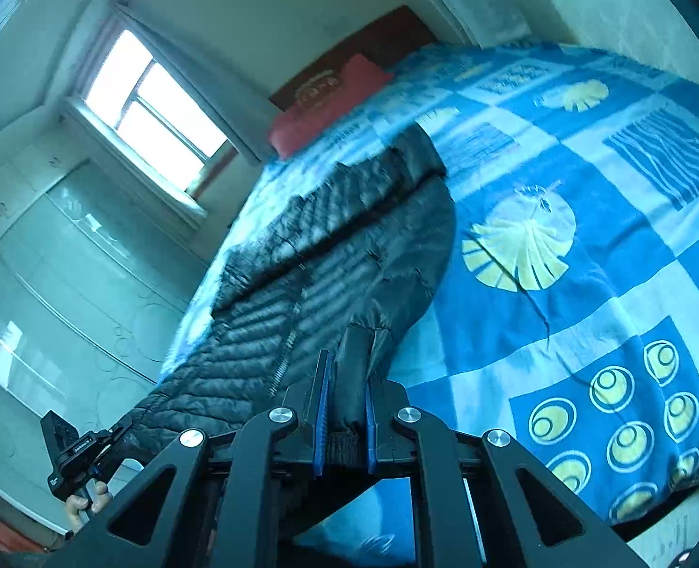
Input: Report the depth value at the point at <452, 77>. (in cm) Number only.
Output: 67.6
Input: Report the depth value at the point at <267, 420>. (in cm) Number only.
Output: 7.2
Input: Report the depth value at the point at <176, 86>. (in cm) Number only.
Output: 157.6
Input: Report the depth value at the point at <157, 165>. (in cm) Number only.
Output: 202.6
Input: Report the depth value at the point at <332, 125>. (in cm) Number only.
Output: 131.5
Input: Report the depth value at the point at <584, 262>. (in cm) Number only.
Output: 18.9
